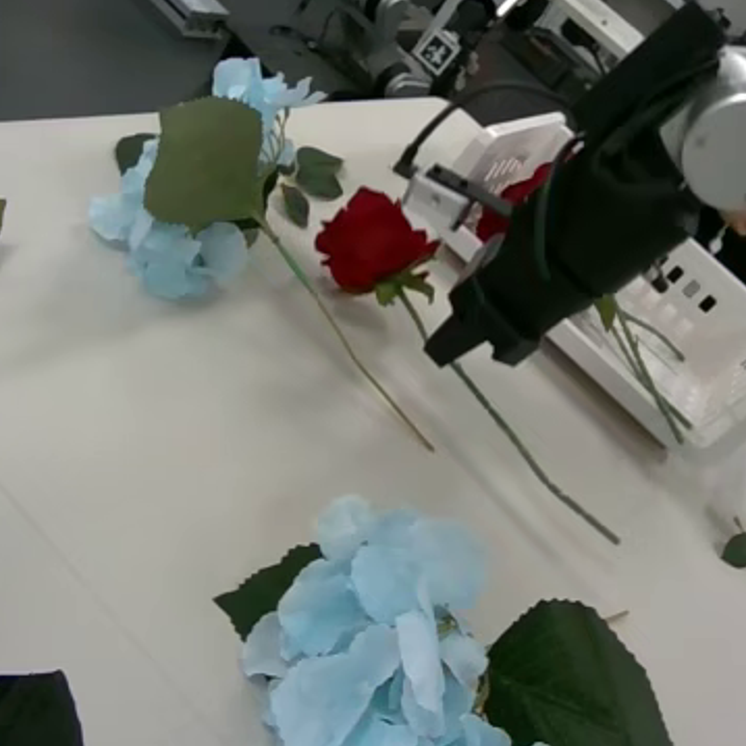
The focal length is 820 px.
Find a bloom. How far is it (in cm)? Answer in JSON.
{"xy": [373, 688], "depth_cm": 32.9}
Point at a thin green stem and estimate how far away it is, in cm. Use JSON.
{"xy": [508, 429], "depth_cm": 63.7}
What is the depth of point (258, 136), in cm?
48.8
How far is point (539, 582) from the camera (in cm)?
53.0
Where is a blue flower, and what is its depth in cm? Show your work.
Pixel: (161, 258)
Endpoints: (121, 182), (215, 284)
Size in pixels = √((215 − 121)² + (284 − 182)²) = 139 px
Physical size ≈ 9.0 cm
Distance = focal length × physical size / size in pixels = 820 × 9.0 / 139 = 53.1 cm
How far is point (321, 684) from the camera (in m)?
0.335
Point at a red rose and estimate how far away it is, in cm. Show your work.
Pixel: (368, 240)
Endpoints: (337, 212), (397, 273)
Size in pixels = √((397 − 337)² + (273 − 212)²) = 86 px
Physical size ≈ 5.9 cm
Distance = focal length × physical size / size in pixels = 820 × 5.9 / 86 = 56.3 cm
